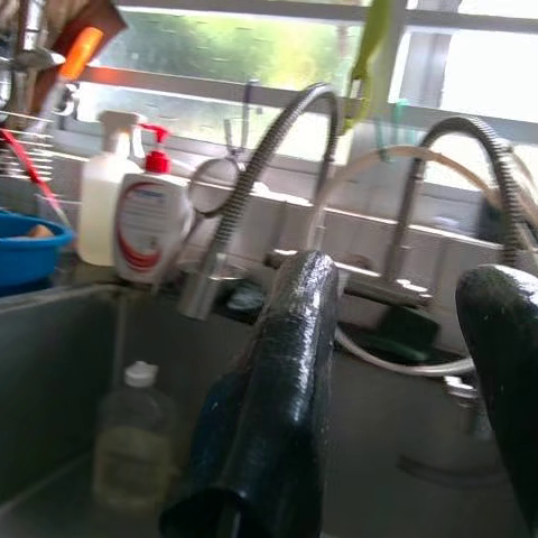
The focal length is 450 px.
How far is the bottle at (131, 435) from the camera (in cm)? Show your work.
Real span ≈ 7.8 cm
Endpoints: (99, 434), (172, 438)
Span in pixels = √((172 − 99)² + (438 − 434)²) = 73 px
Distance = focal length × real span / span in pixels = 450 × 7.8 / 73 = 48.1 cm
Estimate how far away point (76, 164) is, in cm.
64.4
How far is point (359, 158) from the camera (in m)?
0.474
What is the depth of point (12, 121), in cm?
59.0
